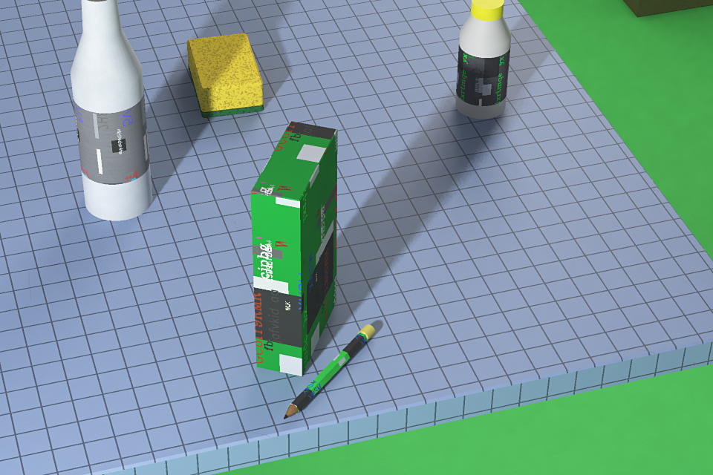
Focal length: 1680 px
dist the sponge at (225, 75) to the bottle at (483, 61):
25 cm
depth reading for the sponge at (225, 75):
160 cm
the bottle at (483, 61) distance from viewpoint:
157 cm
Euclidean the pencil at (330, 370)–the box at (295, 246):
13 cm
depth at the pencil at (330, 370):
132 cm
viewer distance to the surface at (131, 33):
172 cm
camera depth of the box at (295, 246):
124 cm
